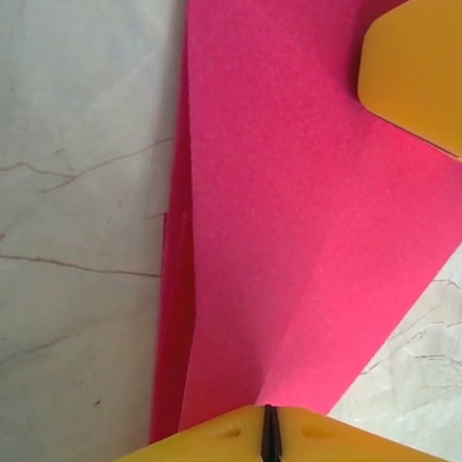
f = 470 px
[request] how much left or right till im lined up with the pink paper at pixel (x=328, y=217)
Tell me briefly.
[reply] Probably 1.2 cm right.
[request] The pink paper at pixel (x=328, y=217) — how far ahead of the fingertips along the approach axis? Tell me briefly.
[reply] Looks like 2.1 cm.
